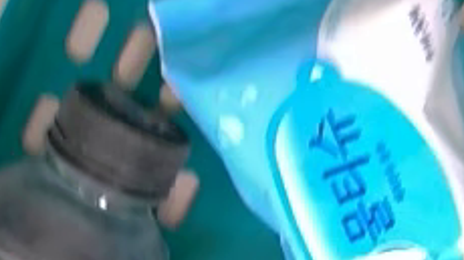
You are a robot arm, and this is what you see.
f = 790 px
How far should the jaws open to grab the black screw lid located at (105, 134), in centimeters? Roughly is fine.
4

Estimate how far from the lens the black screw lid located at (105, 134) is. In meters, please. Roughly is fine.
0.22

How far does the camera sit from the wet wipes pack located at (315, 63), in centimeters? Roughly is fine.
21

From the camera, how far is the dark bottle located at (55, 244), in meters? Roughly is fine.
0.22

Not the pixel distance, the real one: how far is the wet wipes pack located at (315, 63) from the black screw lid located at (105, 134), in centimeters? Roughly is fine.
6

